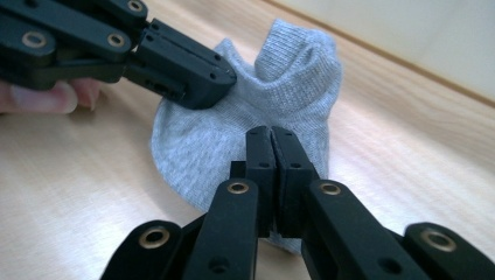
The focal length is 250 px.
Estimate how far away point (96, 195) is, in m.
0.114
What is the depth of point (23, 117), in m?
0.135
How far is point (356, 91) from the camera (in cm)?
14.1
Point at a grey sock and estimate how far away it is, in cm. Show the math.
Pixel: (284, 92)
Opposite edges: (151, 141), (338, 88)
Apparent span = √((338 - 151)² + (141 - 88)²) = 194 px
True span ≈ 7.4 cm
Distance = focal length · true span / apparent span = 250 · 7.4 / 194 = 9.5 cm
